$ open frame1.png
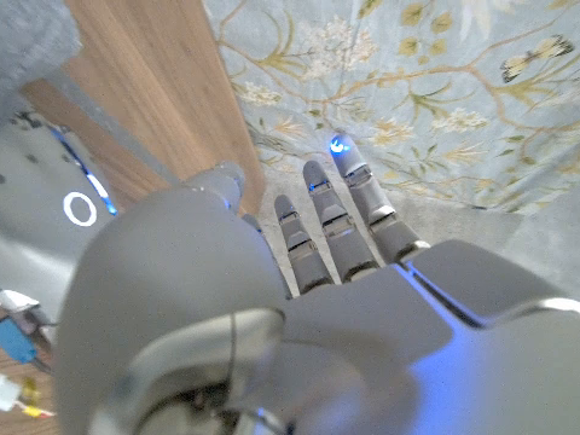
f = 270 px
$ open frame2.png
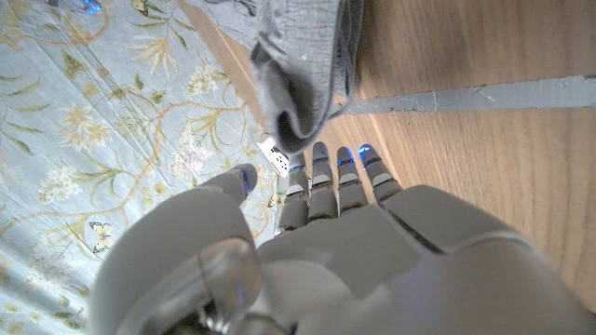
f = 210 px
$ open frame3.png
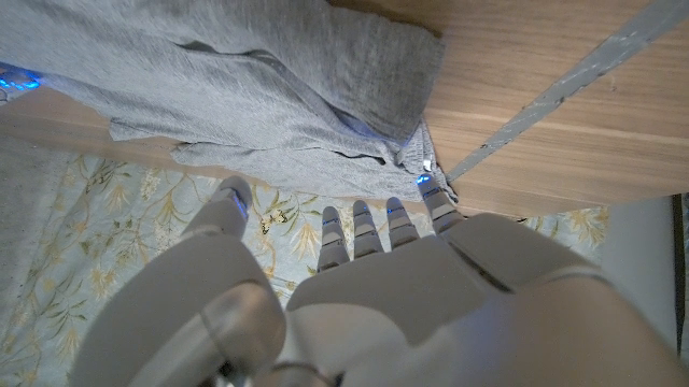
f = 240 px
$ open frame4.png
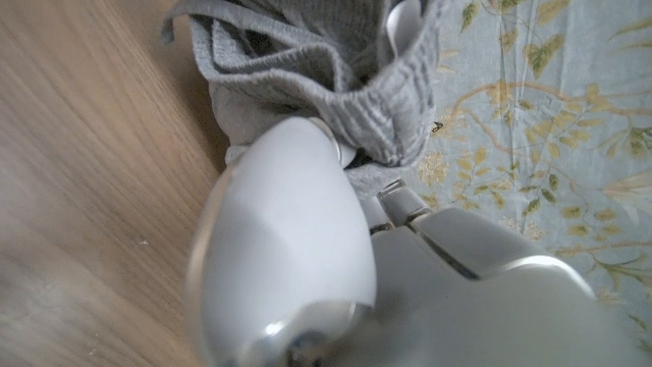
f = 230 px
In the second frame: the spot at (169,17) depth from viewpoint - 561 millimetres
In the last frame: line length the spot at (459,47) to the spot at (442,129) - 149 millimetres
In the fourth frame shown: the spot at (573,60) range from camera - 354 millimetres
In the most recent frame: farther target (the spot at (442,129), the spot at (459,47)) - The spot at (442,129)
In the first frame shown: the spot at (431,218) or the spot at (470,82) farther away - The spot at (431,218)
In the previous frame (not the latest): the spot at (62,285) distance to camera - 794 millimetres
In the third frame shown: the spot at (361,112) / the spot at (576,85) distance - 131 millimetres
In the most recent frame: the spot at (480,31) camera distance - 384 millimetres
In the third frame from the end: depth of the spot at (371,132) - 279 millimetres
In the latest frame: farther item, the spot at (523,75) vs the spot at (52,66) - The spot at (523,75)
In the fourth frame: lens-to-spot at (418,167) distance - 585 millimetres
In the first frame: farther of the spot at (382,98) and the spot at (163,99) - The spot at (382,98)
